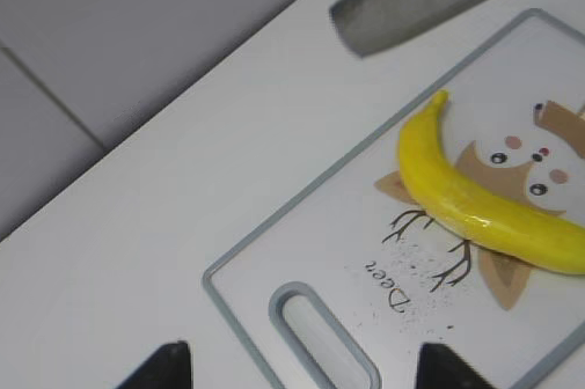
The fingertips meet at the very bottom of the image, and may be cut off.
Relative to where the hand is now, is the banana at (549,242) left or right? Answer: right
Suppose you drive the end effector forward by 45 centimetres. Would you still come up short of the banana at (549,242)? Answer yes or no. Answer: no
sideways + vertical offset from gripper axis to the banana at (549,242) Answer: 16.4 centimetres to the right and 6.3 centimetres down
